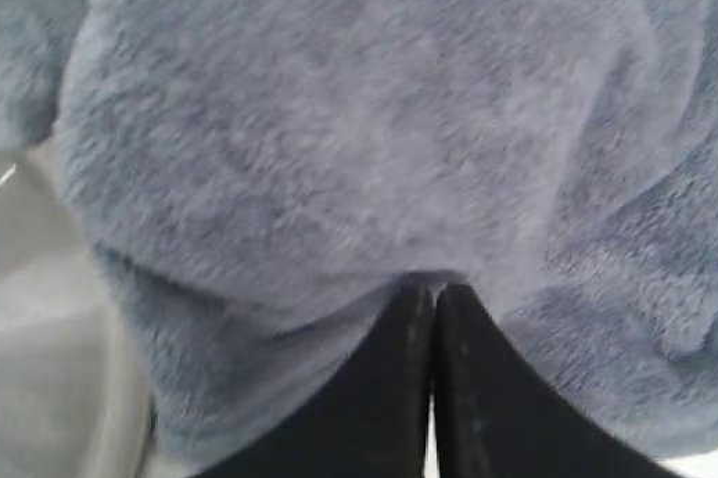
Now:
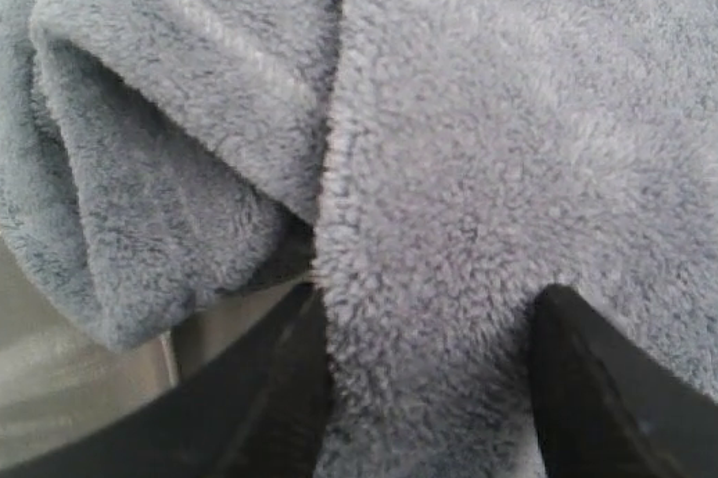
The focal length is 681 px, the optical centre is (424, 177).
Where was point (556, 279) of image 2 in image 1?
moved
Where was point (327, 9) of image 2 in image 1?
out of view
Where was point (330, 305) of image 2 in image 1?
moved
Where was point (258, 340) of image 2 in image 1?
on the gripper
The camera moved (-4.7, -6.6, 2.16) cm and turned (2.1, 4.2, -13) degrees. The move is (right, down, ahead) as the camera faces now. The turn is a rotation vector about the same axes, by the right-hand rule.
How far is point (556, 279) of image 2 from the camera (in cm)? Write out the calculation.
Same point in image 1: it moved, so can't triangulate
Depth by eye ≈ 11.8 cm
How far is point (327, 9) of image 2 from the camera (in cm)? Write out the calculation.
Same point in image 1: out of view, so can't triangulate
Depth by eye ≈ 14.5 cm
